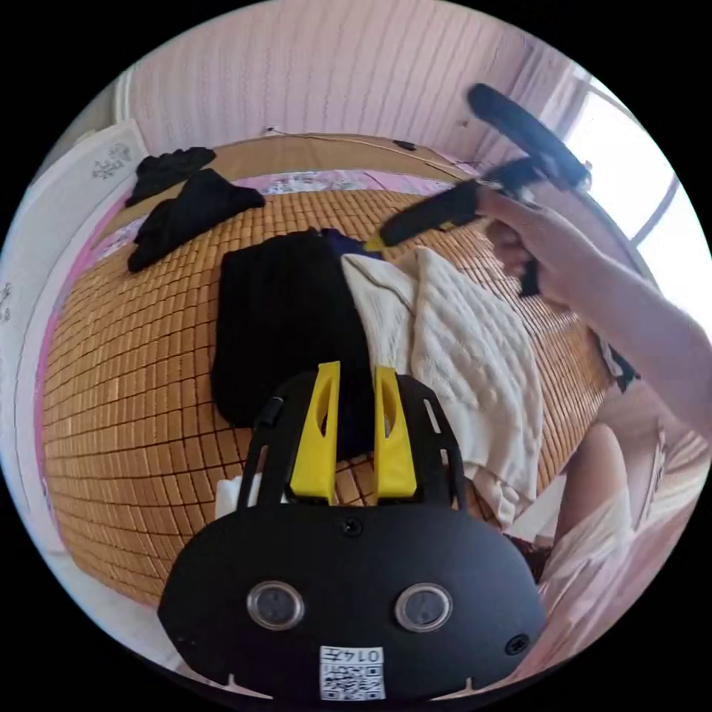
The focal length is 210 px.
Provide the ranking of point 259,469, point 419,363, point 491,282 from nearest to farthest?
point 259,469
point 419,363
point 491,282

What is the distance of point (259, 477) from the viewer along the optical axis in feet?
0.207

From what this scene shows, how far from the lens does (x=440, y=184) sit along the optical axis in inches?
24.47

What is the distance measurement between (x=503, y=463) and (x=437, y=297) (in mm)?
223

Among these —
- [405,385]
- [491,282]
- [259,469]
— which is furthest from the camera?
[491,282]

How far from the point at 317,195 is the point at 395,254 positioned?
11.54 inches

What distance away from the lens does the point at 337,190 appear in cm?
45.0

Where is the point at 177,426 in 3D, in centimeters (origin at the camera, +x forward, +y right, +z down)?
(19.1, -22.3, 7.7)

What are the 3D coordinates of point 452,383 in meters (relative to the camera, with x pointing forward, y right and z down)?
(0.210, 0.100, 0.021)

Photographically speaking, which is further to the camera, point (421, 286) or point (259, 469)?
point (421, 286)

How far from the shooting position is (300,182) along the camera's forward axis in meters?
0.455

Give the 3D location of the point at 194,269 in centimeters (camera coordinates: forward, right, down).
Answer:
(28.2, -29.4, -16.7)

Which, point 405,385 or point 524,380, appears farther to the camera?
point 524,380

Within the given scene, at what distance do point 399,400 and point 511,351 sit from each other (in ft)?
0.800

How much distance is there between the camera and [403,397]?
0.095m

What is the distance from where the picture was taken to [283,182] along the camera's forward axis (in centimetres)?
44.6

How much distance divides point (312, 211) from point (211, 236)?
0.228 meters

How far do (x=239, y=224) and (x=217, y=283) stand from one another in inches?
7.24

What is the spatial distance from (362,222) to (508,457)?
497mm

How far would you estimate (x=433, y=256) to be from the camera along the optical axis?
9.83 inches

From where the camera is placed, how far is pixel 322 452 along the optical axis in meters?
0.071

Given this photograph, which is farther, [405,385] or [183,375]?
[183,375]

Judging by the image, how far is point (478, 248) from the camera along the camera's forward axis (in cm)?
44.4
